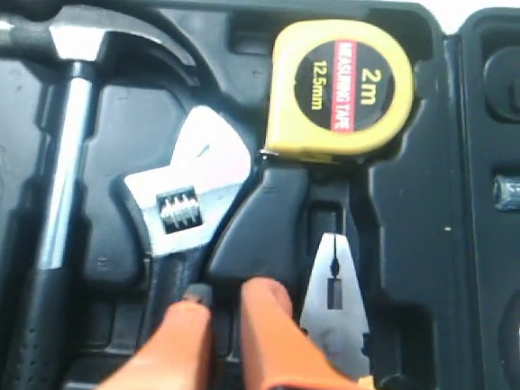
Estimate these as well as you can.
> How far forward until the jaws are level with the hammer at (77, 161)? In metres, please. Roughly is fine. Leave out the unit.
0.06
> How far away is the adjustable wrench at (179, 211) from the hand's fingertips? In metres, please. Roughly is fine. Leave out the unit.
0.06
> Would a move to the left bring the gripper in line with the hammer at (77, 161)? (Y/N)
Y
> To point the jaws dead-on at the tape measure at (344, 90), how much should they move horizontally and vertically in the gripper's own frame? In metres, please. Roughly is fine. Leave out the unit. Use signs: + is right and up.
[+0.05, +0.05]
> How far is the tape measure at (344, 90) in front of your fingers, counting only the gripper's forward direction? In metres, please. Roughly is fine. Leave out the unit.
0.07
